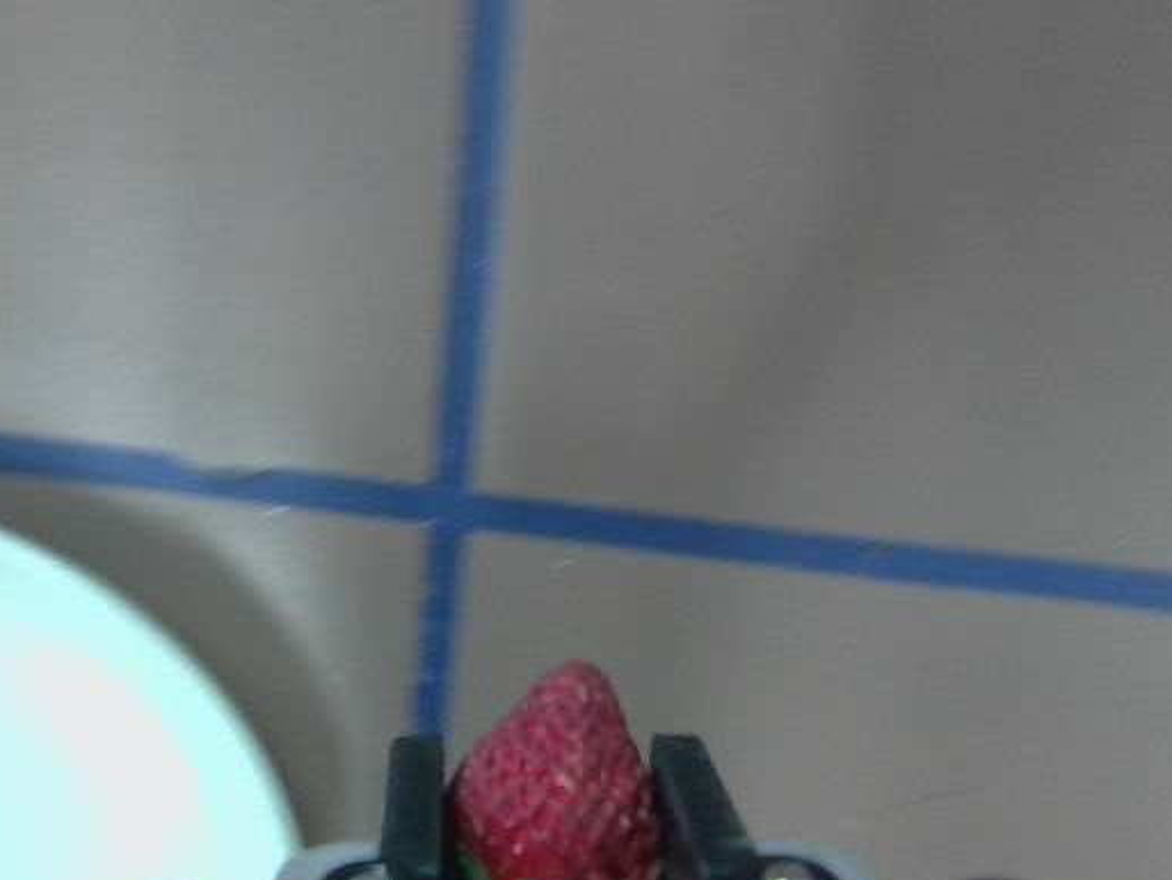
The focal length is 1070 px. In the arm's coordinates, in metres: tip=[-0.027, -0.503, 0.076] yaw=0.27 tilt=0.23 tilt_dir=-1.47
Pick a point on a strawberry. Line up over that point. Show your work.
Strawberry: pixel (549, 801)
Where the gripper would land: (550, 804)
Gap right in the image ≈ 0.000 m
Gap up in the image ≈ 0.014 m
Image right, in the arm's axes = (cos(yaw), sin(yaw)) = (cos(0.27), sin(0.27)) = (0.964, 0.267)
Image up, in the arm's axes = (-sin(yaw), cos(yaw)) = (-0.267, 0.964)
Move = gap right · image right + gap up · image up = 0.000 · (0.964, 0.267) + 0.014 · (-0.267, 0.964) = (-0.004, 0.013) m
New position = tip + move = (-0.027, -0.503) + (-0.004, 0.013) = (-0.031, -0.490) m
Distance to move = √((-0.004)² + 0.013²) = 0.014 m
Lined up to begin with (within 0.02 m)? 0.014 < 0.02, so yes
